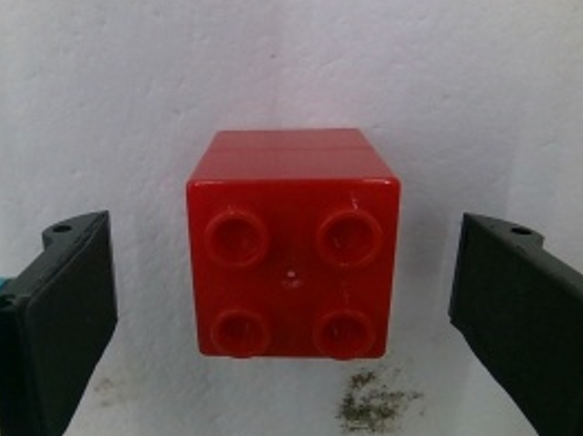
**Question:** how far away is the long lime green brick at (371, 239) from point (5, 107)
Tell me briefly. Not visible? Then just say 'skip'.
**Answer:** skip

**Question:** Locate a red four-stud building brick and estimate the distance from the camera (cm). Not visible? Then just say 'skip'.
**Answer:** (291, 246), 7.2 cm

